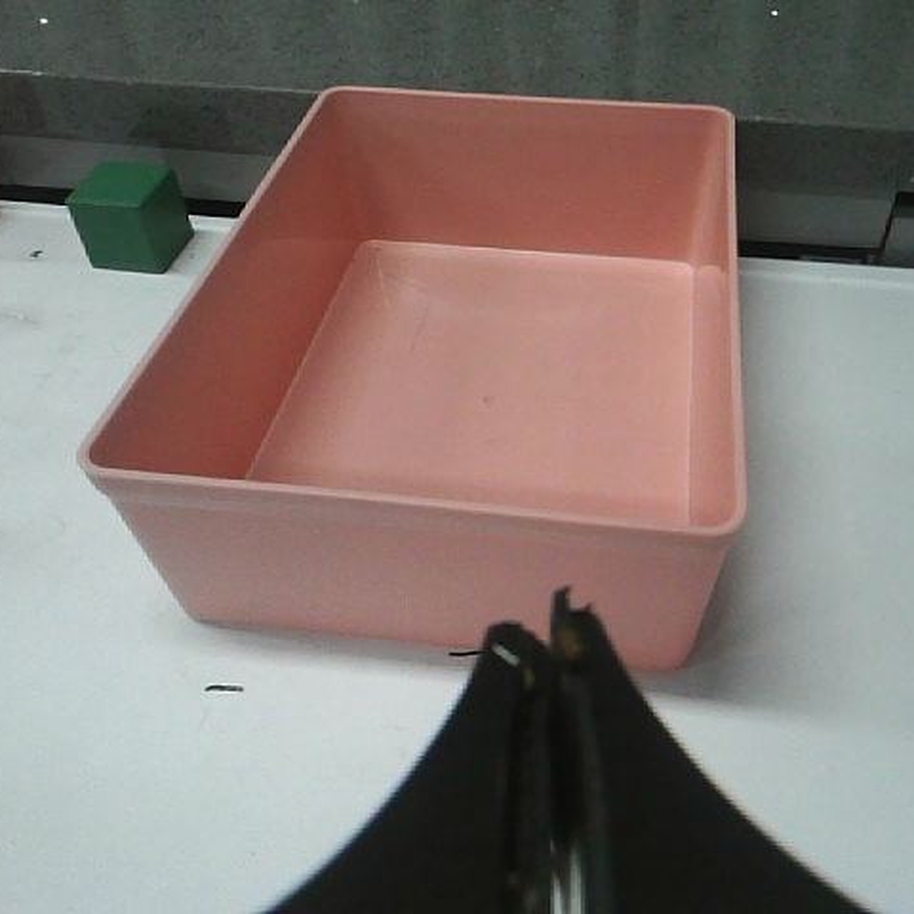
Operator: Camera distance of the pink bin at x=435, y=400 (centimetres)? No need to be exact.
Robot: 50 cm
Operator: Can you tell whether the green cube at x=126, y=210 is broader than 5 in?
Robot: no
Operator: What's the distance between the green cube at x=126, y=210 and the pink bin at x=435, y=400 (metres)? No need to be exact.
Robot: 0.23 m
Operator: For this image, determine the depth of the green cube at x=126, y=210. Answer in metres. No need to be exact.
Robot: 0.56 m
